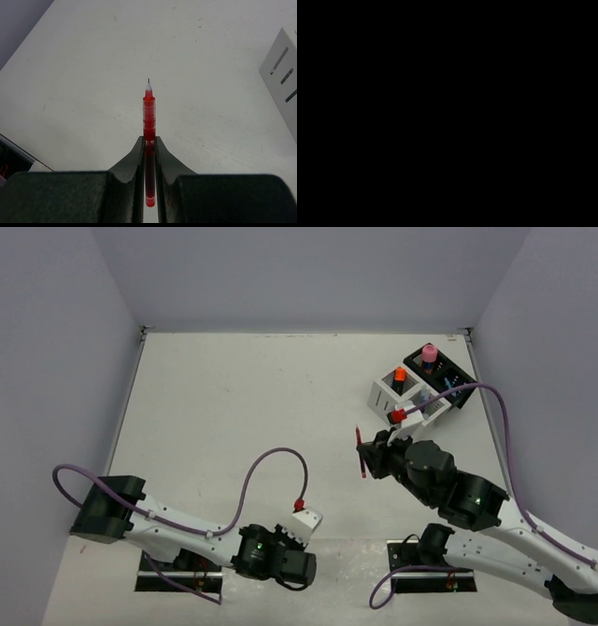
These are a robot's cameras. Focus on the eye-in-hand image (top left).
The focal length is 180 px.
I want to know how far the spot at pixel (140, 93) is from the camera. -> 17.8 inches
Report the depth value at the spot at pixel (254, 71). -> 15.9 inches
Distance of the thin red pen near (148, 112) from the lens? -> 5.3 inches
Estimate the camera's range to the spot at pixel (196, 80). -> 16.9 inches
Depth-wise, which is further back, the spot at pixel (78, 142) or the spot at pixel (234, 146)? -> the spot at pixel (78, 142)
